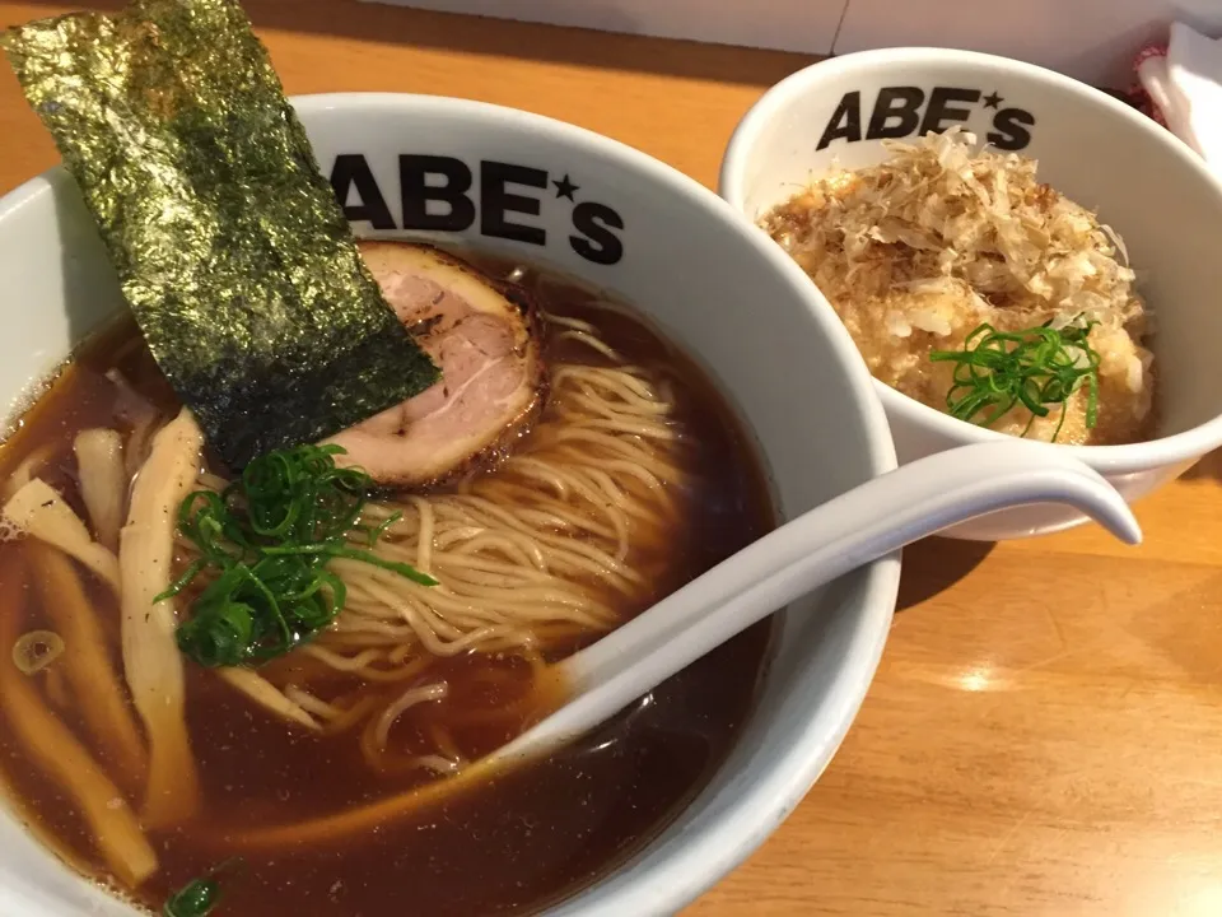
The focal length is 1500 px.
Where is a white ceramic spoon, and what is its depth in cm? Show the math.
Pixel: (812, 567)
Edges: (491, 755), (1067, 455)
Size in the image = √((1067 − 491)² + (755 − 455)²) = 649 px
Physical size ≈ 11.5 cm
Depth = focal length × physical size ÷ size in the image = 1500 × 11.5 ÷ 649 = 26.6 cm
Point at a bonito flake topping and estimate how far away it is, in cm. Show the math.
Pixel: (971, 273)
Edges: (800, 192), (1151, 364)
Size in the image = √((1151 − 800)² + (364 − 192)²) = 391 px
Physical size ≈ 9.6 cm
Depth = focal length × physical size ÷ size in the image = 1500 × 9.6 ÷ 391 = 36.8 cm
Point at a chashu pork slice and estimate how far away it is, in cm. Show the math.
Pixel: (466, 362)
Edges: (433, 482), (463, 263)
Size in the image = √((463 − 433)² + (482 − 263)²) = 221 px
Physical size ≈ 5.0 cm
Depth = focal length × physical size ÷ size in the image = 1500 × 5.0 ÷ 221 = 33.9 cm
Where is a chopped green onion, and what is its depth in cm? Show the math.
Pixel: (275, 555)
Edges: (194, 657), (341, 448)
Size in the image = √((341 − 194)² + (657 − 448)²) = 256 px
Physical size ≈ 5.2 cm
Depth = focal length × physical size ÷ size in the image = 1500 × 5.2 ÷ 256 = 30.5 cm
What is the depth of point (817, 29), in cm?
46.5
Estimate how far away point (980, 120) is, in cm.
40.0
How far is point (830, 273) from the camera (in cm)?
37.2
